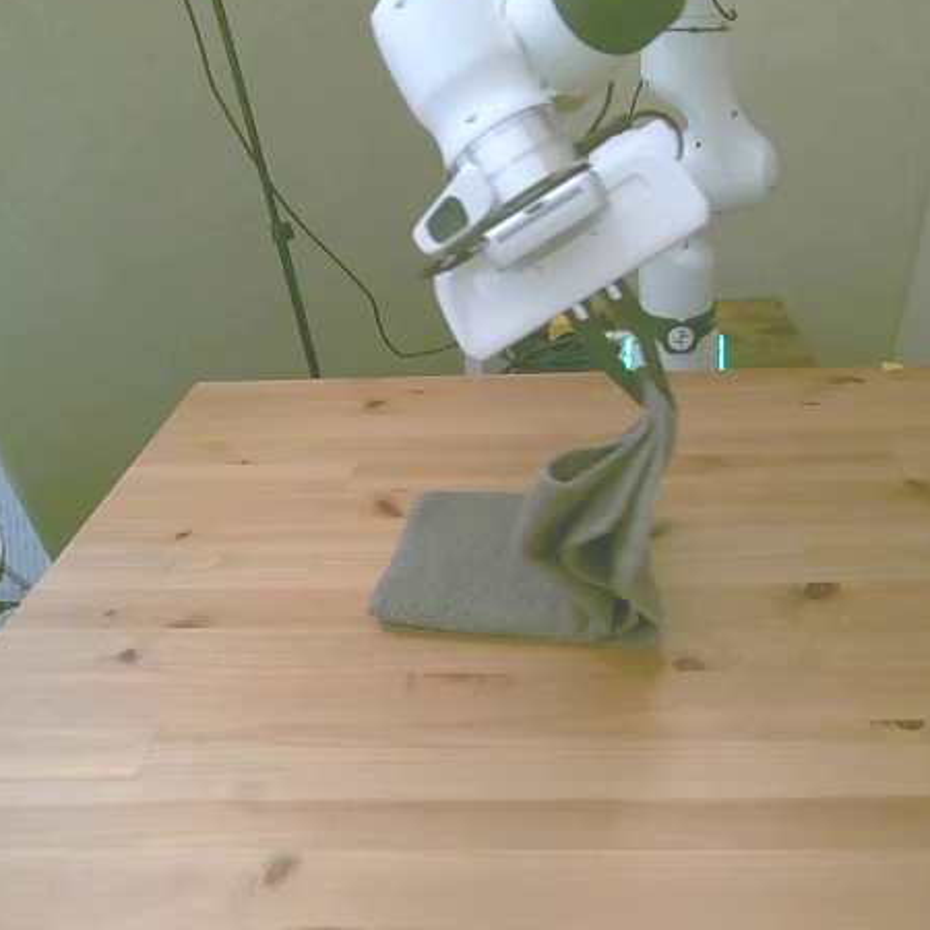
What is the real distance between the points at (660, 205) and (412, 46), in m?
0.20
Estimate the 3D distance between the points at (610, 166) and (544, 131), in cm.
5.1
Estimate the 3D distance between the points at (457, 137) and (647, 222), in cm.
14.1
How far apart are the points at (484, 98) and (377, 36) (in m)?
0.09
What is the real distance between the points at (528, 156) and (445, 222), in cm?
7.3
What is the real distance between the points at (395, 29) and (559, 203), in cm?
15.5
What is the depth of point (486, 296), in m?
0.58
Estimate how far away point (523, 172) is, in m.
0.54
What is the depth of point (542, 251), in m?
0.57
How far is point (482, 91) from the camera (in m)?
0.54
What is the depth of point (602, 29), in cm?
53.8
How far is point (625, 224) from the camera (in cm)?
56.4
